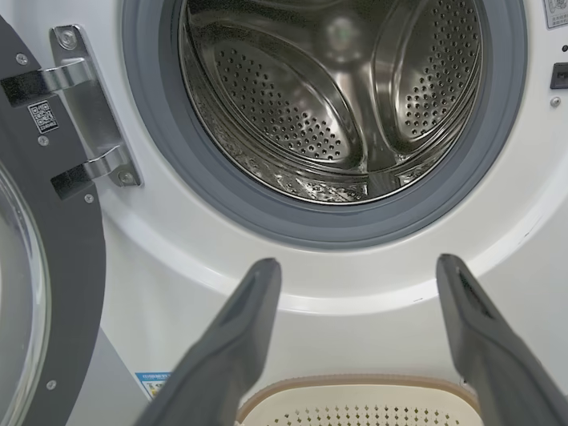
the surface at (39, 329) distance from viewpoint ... 23.6 cm
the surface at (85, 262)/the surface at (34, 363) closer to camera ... the surface at (34, 363)
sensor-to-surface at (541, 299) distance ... 38.9 cm
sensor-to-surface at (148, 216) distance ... 41.6 cm
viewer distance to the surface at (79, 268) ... 34.2 cm
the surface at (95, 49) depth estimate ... 33.2 cm
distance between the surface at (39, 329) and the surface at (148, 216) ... 18.8 cm
